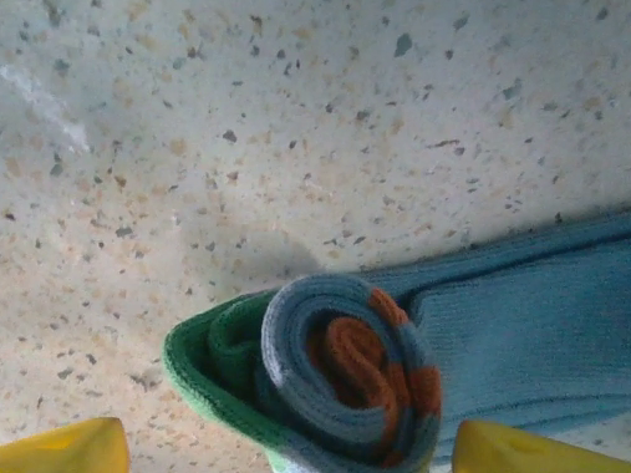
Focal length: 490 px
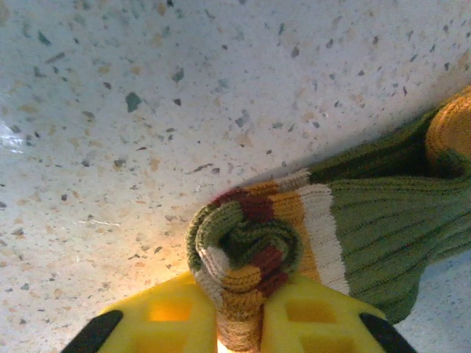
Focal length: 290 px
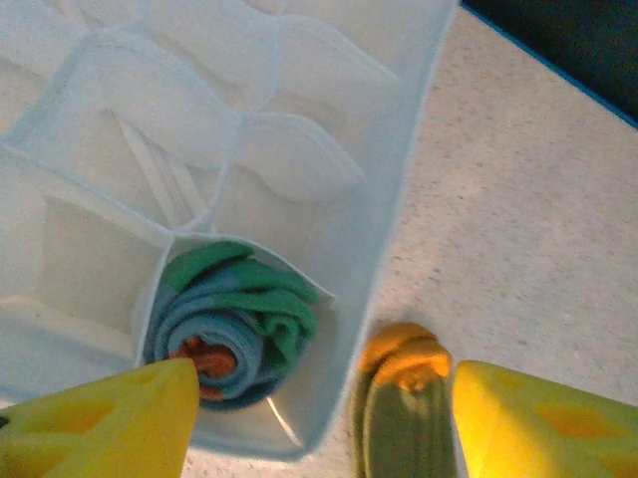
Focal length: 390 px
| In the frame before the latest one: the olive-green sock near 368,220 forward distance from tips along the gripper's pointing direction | 1.2 centimetres |
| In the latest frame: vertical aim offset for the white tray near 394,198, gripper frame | Up: 0.5 centimetres |
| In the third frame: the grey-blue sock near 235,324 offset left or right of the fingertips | Left: 3.6 centimetres |
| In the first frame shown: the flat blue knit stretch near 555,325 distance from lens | 13.2 centimetres |
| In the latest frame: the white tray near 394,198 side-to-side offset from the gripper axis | Right: 3.3 centimetres |
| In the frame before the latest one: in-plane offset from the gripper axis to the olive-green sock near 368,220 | Right: 4.3 centimetres / up: 1.6 centimetres |
